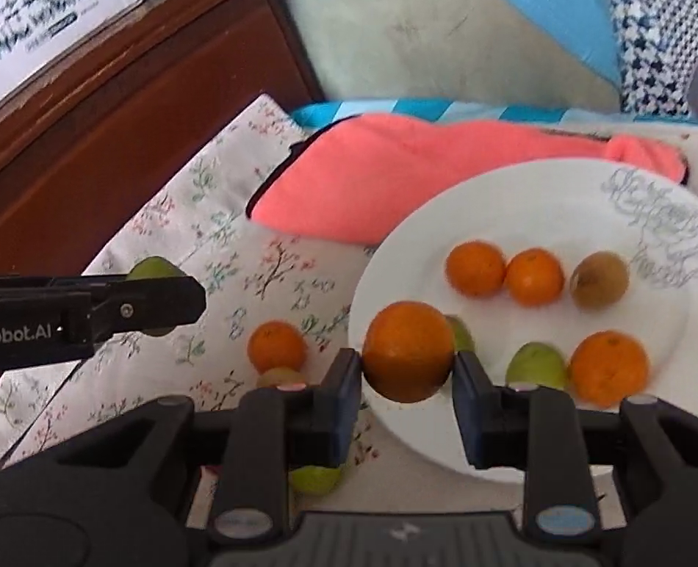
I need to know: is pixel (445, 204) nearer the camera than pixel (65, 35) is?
yes

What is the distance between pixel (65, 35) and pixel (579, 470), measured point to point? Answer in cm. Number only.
49.9

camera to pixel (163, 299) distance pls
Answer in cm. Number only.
17.6

